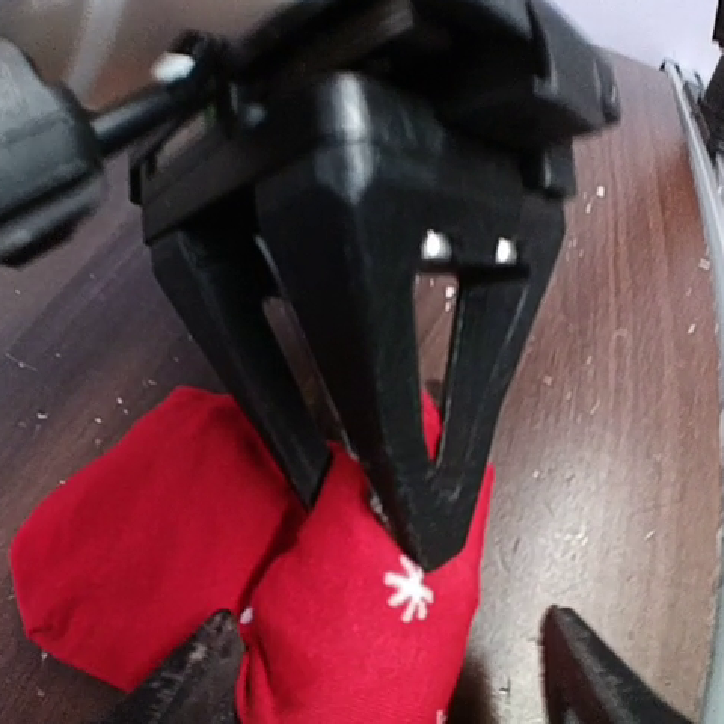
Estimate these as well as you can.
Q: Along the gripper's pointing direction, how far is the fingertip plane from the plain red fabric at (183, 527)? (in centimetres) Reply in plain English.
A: Ignoring sideways offset, the plain red fabric at (183, 527) is ahead of the fingertips along the gripper's pointing direction by 1.9cm.
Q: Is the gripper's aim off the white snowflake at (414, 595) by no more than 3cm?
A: Yes.
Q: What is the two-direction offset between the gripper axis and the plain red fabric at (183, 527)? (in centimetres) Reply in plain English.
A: In the plane at right angles to the fingers, the tool must move to align with the plain red fabric at (183, 527) by 4.9cm to the left and 1.0cm up.
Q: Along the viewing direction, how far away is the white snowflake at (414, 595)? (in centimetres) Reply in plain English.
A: Measured from the camera, the white snowflake at (414, 595) is 8.9cm away.
